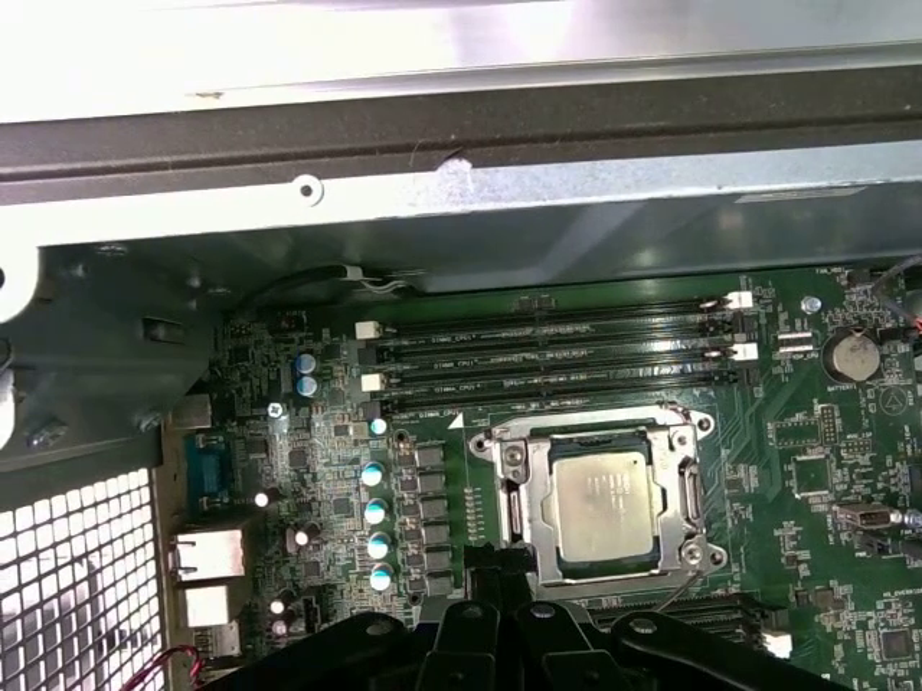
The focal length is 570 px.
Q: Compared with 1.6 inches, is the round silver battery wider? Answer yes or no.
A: no
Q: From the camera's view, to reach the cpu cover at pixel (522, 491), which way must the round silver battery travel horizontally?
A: left
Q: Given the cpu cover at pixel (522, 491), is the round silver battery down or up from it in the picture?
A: up
